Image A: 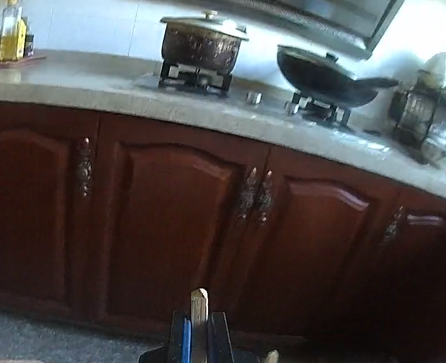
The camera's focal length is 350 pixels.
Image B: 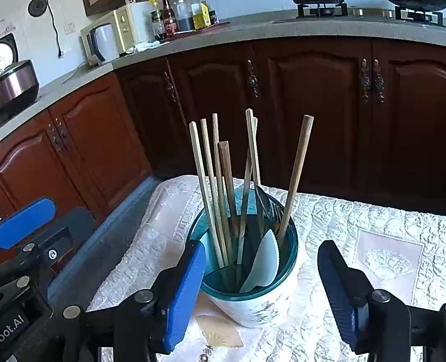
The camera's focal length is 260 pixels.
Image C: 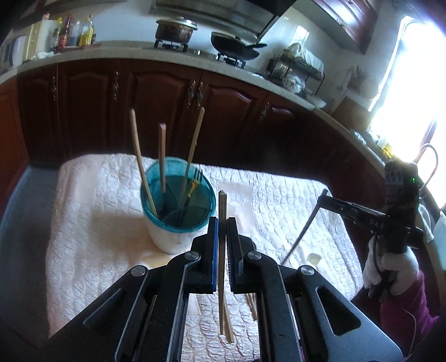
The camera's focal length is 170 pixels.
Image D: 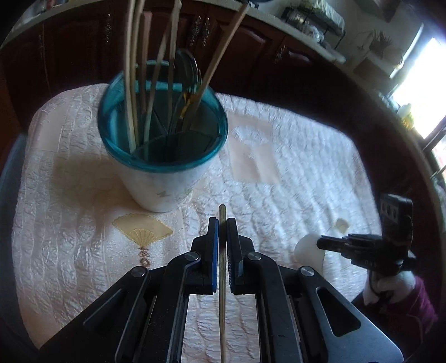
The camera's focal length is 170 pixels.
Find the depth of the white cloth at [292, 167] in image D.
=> From the look of it, the white cloth at [292, 167] in image D is 0.34 meters from the camera.
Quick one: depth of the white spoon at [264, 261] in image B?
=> The white spoon at [264, 261] in image B sits 0.24 meters from the camera.
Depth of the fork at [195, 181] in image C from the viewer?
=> From the lens, the fork at [195, 181] in image C is about 0.30 meters away.
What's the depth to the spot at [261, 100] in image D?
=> The spot at [261, 100] in image D sits 0.97 meters from the camera.
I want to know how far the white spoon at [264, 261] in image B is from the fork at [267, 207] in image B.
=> The estimated distance from the fork at [267, 207] in image B to the white spoon at [264, 261] in image B is 0.06 meters.
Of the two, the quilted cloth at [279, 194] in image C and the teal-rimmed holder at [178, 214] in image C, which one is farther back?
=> From the camera's viewpoint, the farther of the quilted cloth at [279, 194] in image C and the teal-rimmed holder at [178, 214] in image C is the quilted cloth.
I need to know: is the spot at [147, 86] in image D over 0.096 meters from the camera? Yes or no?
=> Yes
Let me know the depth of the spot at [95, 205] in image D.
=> The distance from the camera to the spot at [95, 205] in image D is 0.18 meters.
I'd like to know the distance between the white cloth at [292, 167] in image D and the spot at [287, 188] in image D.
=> The white cloth at [292, 167] in image D and the spot at [287, 188] in image D sit about 0.06 meters from each other.
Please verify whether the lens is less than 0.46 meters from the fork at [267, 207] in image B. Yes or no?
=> Yes
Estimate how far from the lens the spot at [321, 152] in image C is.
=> The spot at [321, 152] in image C is at a depth of 0.95 meters.
